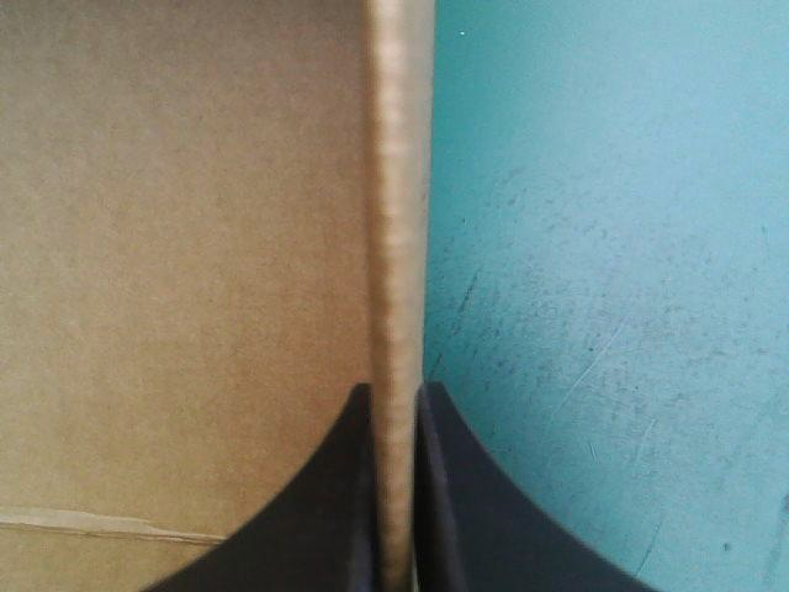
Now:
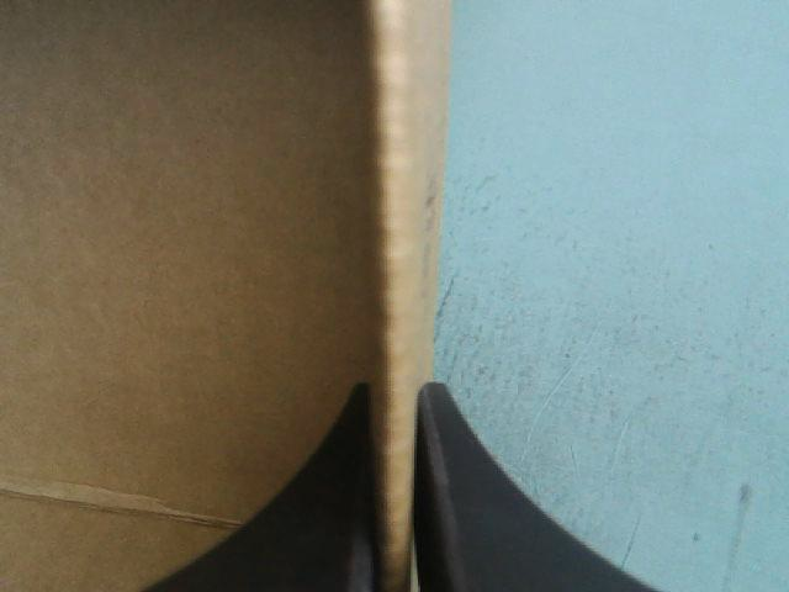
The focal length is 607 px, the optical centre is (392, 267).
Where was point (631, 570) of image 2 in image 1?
[650, 573]
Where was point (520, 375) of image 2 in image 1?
[539, 368]
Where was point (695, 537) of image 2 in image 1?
[727, 546]
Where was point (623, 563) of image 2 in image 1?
[639, 566]
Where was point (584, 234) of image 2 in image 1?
[616, 223]
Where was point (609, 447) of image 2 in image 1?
[632, 444]
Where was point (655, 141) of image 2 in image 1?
[703, 116]
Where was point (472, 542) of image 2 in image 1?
on the gripper
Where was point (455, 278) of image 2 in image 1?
[477, 272]
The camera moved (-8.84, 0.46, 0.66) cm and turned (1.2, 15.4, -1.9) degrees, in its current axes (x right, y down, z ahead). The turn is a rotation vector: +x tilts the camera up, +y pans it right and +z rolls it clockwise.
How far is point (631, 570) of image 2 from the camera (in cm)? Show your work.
Match in image 1: (650, 573)
Lens distortion: small
Without the rotation = (650, 573) rotated by (-1.2, -15.4, 1.9) degrees = (465, 572)
Disparity in x = 465 − 631 = -166 px
Pixels from centre = 465 − 392 = 73 px
Depth = (focal length × move right − pixels from centre × move ahead) ÷ disparity = (607 × (-8.84) − 73 × 0.66) ÷ (-166) = (-5365.88 − 48.18) ÷ (-166) = -5414.06 ÷ (-166) = 32.6 cm
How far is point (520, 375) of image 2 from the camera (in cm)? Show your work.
Match in image 1: (539, 368)
Lens distortion: small
Without the rotation = (539, 368) rotated by (-1.2, -15.4, 1.9) degrees = (370, 380)
Disparity in x = 370 − 520 = -150 px
Pixels from centre = 370 − 392 = -22 px
Depth = (focal length × move right − pixels from centre × move ahead) ÷ disparity = (607 × (-8.84) − (-22) × 0.66) ÷ (-150) = (-5365.88 − (-14.52)) ÷ (-150) = -5351.36 ÷ (-150) = 35.7 cm
